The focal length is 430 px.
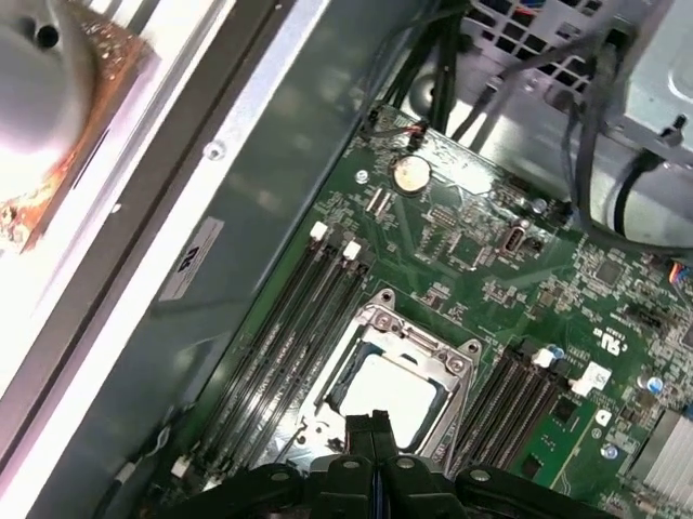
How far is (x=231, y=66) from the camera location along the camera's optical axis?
0.312ft

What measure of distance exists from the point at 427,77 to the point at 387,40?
63mm

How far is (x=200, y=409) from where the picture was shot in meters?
0.24

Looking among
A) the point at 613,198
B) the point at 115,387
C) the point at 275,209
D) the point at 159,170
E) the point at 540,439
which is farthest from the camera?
the point at 613,198

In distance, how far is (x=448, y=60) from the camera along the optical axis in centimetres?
25.1

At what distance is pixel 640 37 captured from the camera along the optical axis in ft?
0.56

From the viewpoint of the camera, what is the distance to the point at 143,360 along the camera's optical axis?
0.475 ft

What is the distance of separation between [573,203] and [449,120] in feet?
0.29

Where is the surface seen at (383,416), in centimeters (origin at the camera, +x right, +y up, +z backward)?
(1.4, -5.3, -14.8)

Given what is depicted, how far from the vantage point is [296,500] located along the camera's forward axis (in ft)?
0.33

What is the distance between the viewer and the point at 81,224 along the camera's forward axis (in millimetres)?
275

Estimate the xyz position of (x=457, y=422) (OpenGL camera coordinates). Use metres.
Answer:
(0.062, -0.087, -0.235)

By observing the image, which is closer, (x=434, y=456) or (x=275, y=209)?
(x=275, y=209)

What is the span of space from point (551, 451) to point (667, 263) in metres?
0.12

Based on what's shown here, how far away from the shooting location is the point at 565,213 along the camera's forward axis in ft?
0.77

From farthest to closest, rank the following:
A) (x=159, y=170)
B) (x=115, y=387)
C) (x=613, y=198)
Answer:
(x=613, y=198) → (x=115, y=387) → (x=159, y=170)

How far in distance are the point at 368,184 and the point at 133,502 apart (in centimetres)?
21.4

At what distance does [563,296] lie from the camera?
23.8 cm

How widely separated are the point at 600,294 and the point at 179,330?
21.8 cm

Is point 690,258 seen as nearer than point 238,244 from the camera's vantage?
No

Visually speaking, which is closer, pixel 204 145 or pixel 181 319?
pixel 204 145

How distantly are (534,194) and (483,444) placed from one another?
142 millimetres

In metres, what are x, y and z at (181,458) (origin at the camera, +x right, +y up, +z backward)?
(-0.087, -0.104, -0.228)
